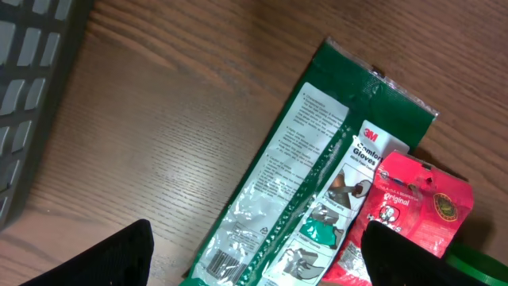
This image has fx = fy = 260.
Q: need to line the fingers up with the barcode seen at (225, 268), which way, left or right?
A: left
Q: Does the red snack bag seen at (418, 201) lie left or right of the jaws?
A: right
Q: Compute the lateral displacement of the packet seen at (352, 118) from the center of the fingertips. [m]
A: right by 0.094 m
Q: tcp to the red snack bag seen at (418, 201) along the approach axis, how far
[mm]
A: 129 mm
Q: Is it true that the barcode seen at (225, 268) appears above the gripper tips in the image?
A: no
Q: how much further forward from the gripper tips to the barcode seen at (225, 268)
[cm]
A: 12.0 cm
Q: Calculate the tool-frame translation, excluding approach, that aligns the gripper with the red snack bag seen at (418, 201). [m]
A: right by 0.159 m, then down by 0.088 m
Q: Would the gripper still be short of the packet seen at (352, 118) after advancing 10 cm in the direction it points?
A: yes
